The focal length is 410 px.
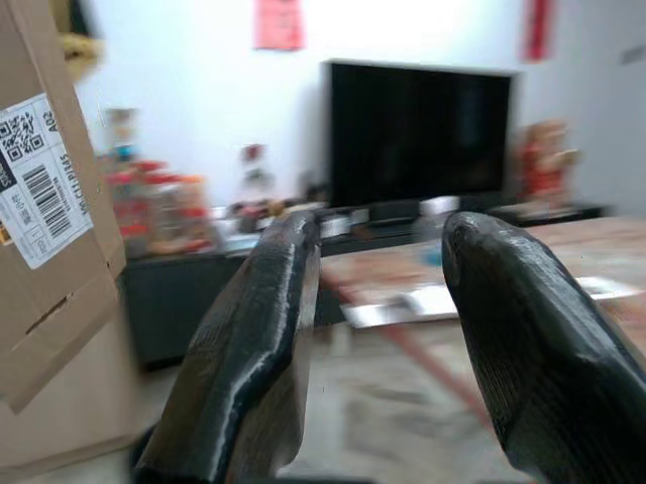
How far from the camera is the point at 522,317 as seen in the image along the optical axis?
0.205ft

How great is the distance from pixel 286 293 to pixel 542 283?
0.040 metres

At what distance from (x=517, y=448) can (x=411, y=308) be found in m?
0.490

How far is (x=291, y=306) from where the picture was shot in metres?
0.061

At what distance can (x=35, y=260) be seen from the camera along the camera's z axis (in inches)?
8.25

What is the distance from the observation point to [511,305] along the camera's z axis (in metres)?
0.065

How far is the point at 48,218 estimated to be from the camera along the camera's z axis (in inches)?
8.50

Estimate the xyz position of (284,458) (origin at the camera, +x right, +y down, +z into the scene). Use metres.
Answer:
(-0.007, 0.038, 0.070)

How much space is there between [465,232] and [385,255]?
75.3 cm

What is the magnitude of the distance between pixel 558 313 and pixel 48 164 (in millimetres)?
239

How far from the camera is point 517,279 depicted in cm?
6.6

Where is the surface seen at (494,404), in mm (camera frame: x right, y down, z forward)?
(31, 31, 74)

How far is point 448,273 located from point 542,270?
0.092 ft

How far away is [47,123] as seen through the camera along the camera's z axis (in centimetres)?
21.1

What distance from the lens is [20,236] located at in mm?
200

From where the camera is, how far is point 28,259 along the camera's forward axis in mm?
206

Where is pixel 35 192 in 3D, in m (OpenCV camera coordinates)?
(-0.144, -0.021, 0.207)
